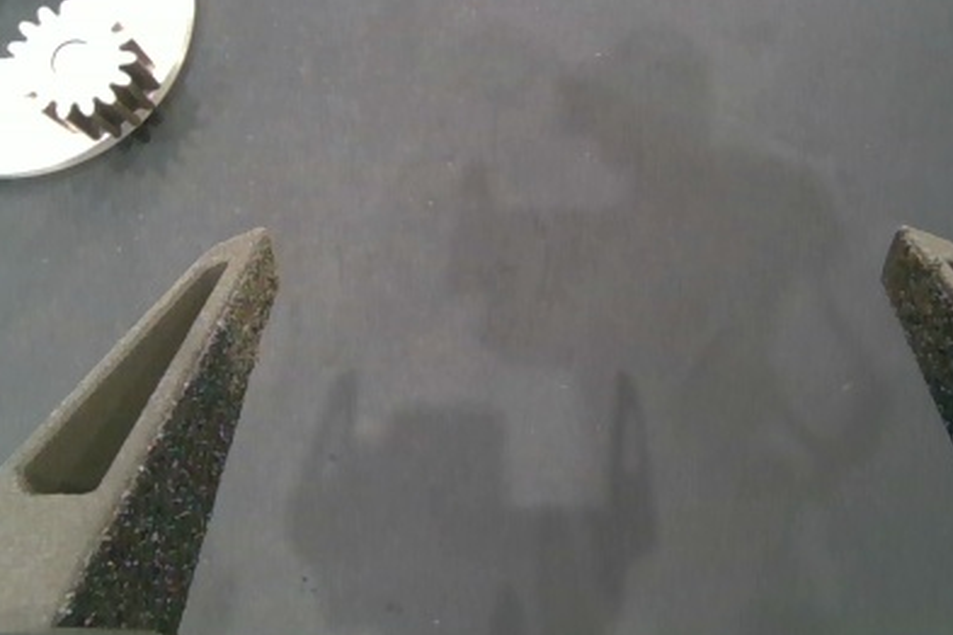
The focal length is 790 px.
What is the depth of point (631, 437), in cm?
29.7
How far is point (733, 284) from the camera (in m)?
0.308
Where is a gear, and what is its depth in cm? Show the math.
Position in the image: (86, 59)
Opposite edges: (36, 23), (137, 124)
Size in the image = √((137 − 36)² + (124 − 23)²) = 143 px
True size ≈ 5.1 cm
Depth = focal length × true size ÷ size in the image = 790 × 5.1 ÷ 143 = 28.2 cm
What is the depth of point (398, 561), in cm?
28.4
